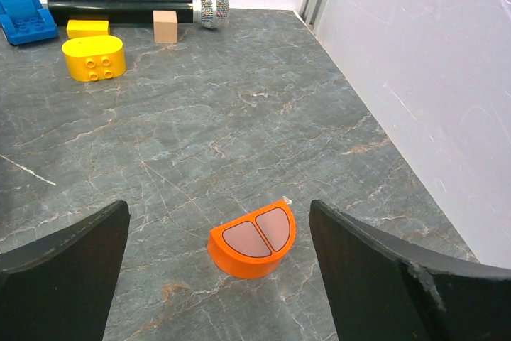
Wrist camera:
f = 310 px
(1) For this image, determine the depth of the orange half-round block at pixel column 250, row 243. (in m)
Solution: 0.210 meters
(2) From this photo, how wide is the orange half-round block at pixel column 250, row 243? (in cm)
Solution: 4.3 centimeters
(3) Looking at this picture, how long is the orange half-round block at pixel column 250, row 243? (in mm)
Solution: 64 millimeters
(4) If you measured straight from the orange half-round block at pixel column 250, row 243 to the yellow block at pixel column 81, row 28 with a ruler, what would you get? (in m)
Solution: 0.353 meters
